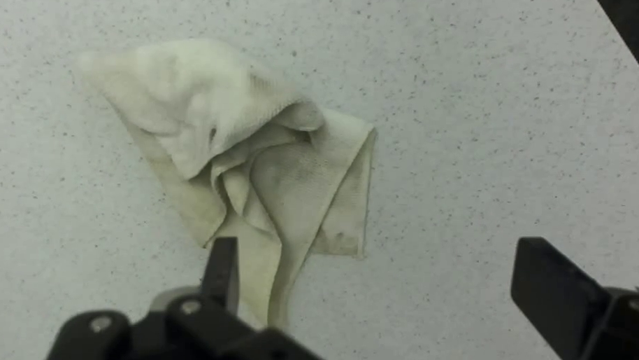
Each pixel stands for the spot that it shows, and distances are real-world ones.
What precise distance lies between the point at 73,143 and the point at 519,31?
0.947ft

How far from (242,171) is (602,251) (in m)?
0.25

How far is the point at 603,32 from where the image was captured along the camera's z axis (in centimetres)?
30.4

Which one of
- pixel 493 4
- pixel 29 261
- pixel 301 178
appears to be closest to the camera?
pixel 493 4

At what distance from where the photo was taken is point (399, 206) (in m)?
0.35

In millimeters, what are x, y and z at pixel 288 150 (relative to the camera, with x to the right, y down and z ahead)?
(-21, -19, 335)

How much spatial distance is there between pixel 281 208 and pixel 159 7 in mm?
150

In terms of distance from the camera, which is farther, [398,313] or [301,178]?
[398,313]

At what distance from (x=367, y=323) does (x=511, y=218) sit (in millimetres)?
128

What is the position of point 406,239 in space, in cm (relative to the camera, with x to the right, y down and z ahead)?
(6.0, 4.1, 36.1)

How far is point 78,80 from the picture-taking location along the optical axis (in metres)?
0.32

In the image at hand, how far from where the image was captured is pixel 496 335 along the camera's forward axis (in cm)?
39.0

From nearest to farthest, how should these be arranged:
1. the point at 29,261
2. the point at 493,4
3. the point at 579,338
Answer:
the point at 579,338
the point at 493,4
the point at 29,261

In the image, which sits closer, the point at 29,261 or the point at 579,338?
the point at 579,338

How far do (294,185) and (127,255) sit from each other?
14.1cm

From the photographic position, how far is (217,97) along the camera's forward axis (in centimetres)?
29.8

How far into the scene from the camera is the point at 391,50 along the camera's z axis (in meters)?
0.31

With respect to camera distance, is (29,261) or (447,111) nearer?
(447,111)

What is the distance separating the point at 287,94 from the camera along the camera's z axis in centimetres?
31.2

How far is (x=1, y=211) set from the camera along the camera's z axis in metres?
0.36

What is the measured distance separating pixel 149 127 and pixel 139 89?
0.083 ft

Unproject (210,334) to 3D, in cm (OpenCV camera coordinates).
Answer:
(-2.3, 3.2, 10.3)

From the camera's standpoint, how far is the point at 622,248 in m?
0.36
